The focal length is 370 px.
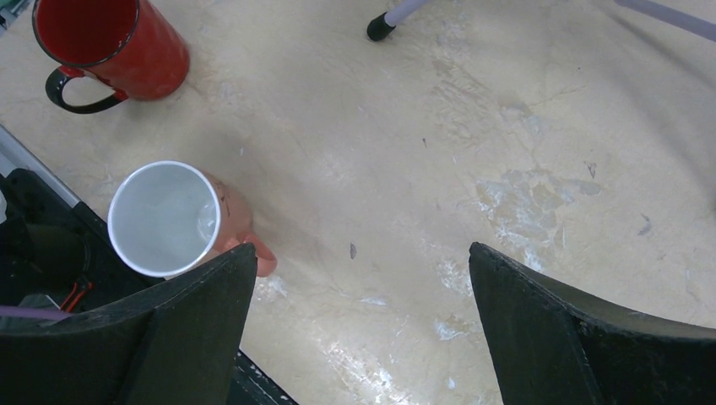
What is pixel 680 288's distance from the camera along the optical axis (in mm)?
329

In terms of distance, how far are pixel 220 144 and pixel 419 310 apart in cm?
25.1

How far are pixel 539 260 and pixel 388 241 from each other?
14.0 cm

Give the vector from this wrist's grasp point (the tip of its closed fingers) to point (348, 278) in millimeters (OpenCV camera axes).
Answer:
(-14, 41, 197)

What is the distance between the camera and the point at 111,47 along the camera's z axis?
340 millimetres

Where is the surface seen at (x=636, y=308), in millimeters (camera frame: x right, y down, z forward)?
(247, 92, 329)

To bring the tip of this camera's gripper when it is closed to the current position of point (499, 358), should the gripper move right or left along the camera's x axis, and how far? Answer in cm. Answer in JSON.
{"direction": "right", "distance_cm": 4.5}

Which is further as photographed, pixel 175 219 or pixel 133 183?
pixel 175 219

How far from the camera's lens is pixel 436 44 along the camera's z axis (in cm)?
36.0

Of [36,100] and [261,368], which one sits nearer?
[261,368]

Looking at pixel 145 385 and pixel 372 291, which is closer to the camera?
pixel 145 385

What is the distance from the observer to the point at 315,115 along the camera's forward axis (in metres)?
0.36

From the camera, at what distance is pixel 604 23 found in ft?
1.16

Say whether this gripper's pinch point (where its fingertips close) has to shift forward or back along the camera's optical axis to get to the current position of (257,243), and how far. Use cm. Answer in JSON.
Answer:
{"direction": "forward", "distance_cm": 17.8}

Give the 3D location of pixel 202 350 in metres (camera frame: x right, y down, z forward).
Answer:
(-0.044, 0.039, 0.098)

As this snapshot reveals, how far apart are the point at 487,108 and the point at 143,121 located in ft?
1.13

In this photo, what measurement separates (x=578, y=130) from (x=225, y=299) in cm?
35.3

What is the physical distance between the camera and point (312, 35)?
36.7 centimetres

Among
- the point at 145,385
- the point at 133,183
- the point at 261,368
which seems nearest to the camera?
the point at 145,385

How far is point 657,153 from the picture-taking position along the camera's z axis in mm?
340

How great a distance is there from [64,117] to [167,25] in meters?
0.15

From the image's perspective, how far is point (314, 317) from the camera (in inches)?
13.56

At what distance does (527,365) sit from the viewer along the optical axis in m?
0.10

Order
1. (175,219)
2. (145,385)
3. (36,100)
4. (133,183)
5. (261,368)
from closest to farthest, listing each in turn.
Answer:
1. (145,385)
2. (133,183)
3. (175,219)
4. (261,368)
5. (36,100)

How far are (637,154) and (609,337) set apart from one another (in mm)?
355

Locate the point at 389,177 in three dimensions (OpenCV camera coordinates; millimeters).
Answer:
(24, -29, 351)

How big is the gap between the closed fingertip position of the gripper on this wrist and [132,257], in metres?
0.19
